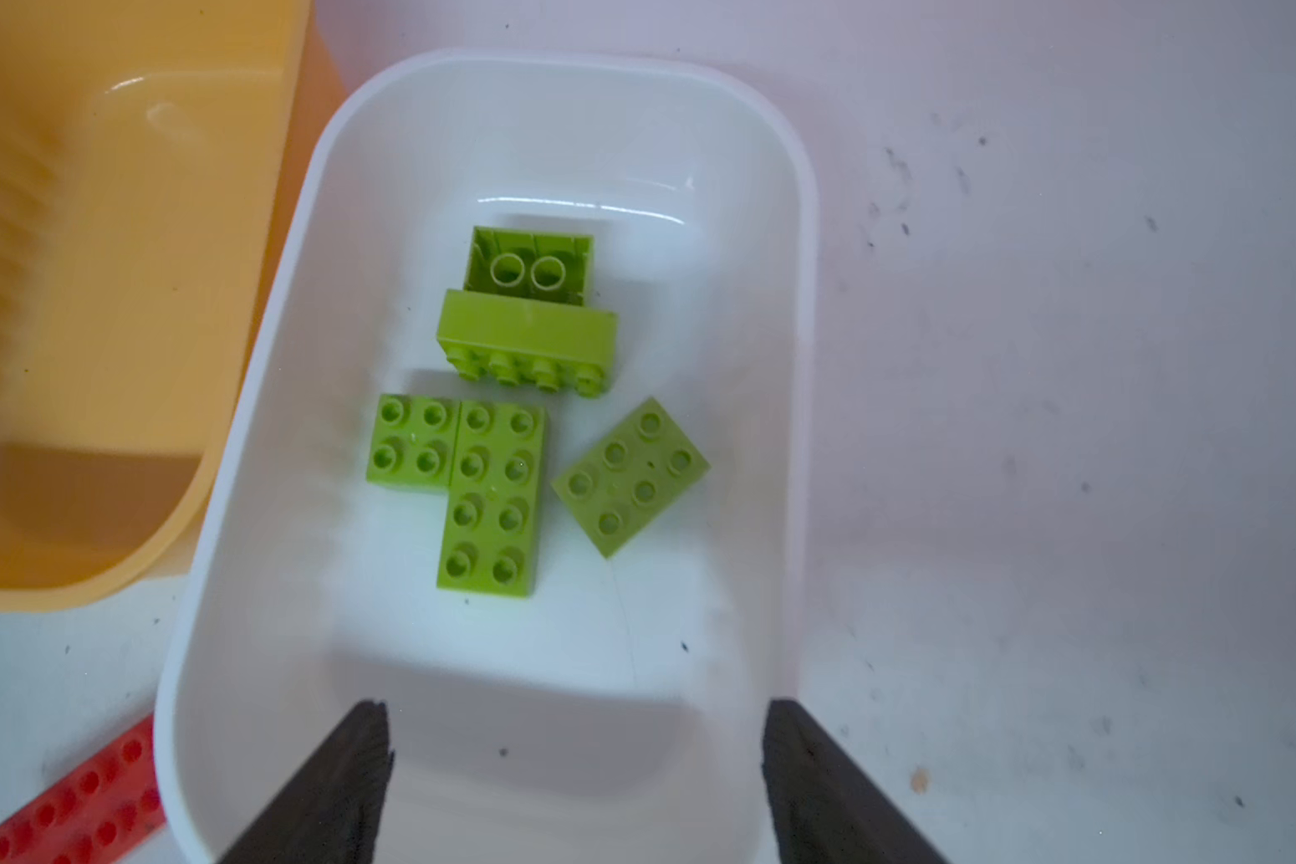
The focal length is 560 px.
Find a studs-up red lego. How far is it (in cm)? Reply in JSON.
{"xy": [56, 844], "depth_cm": 18.5}
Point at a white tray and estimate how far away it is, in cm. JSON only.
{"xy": [579, 704], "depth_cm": 19.9}
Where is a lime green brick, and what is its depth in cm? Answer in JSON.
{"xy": [535, 342], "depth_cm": 19.9}
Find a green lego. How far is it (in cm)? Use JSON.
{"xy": [640, 467], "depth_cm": 19.7}
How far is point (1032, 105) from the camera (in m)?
0.25
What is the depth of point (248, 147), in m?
0.27
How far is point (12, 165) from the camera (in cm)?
24.8
